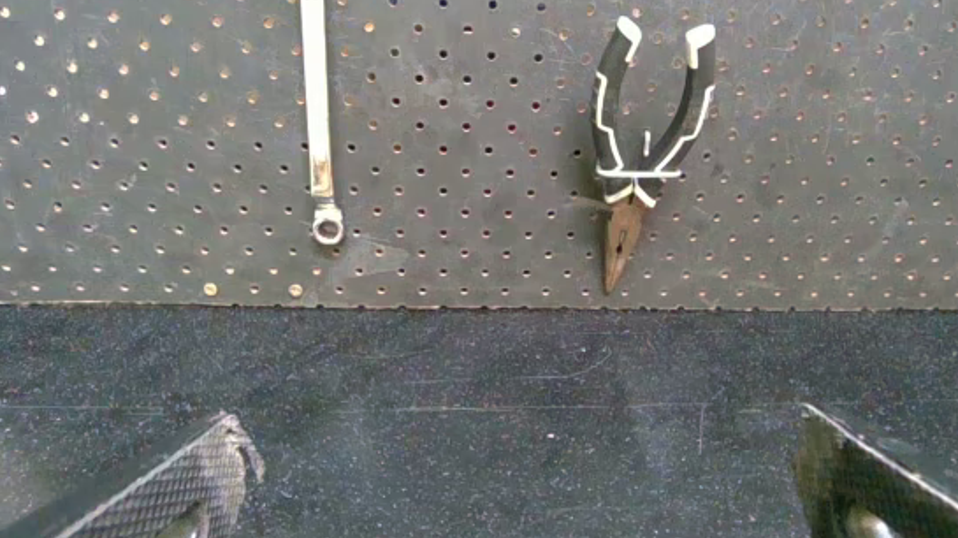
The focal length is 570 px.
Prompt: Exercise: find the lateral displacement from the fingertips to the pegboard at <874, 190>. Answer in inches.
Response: Right: 8.4 in

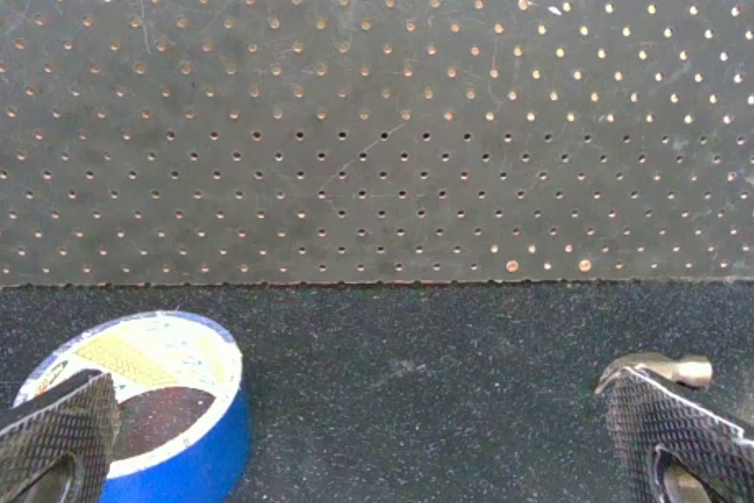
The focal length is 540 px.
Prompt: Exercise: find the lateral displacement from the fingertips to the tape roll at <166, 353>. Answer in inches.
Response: Left: 4.1 in

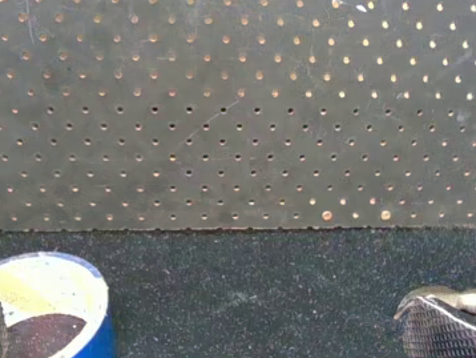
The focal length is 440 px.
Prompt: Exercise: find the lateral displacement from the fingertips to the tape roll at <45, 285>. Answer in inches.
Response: Left: 4.1 in

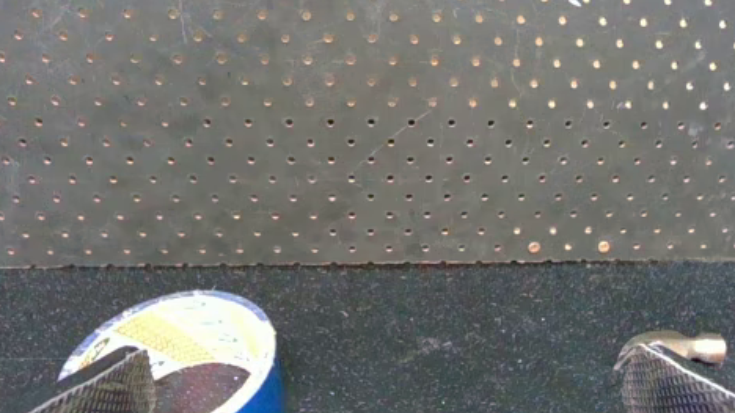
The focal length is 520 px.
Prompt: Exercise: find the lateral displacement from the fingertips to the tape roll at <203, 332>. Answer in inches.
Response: Left: 4.0 in

